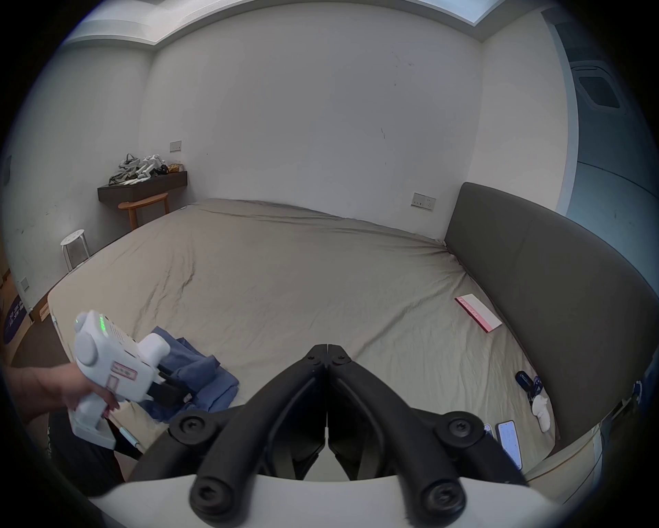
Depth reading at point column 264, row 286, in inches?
23.8 inches from the camera.
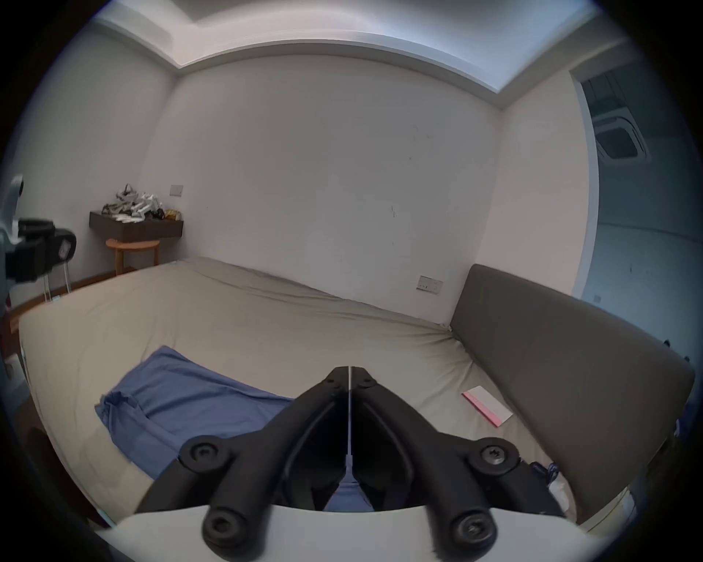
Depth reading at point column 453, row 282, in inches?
53.9 inches from the camera.
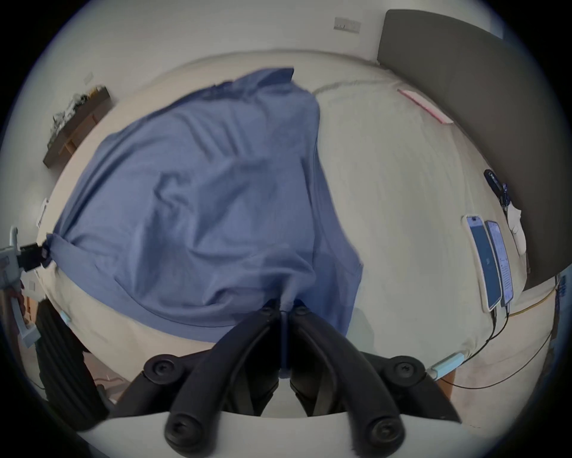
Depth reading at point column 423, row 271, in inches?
5.3 inches from the camera.
